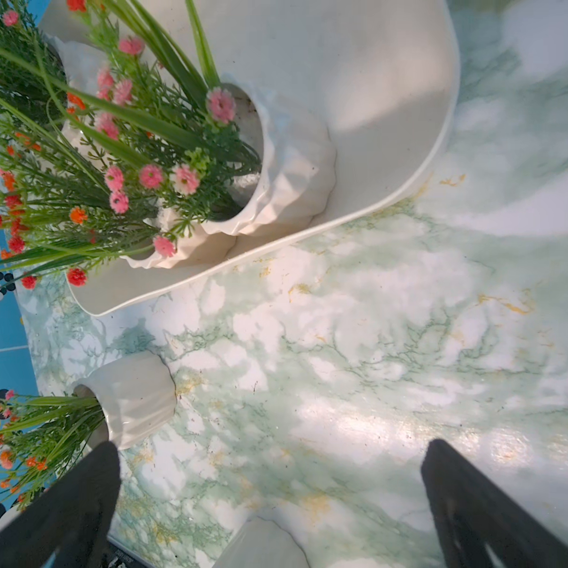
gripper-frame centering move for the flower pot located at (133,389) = 138 mm to the left; 159 mm down
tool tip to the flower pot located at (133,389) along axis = 186 mm
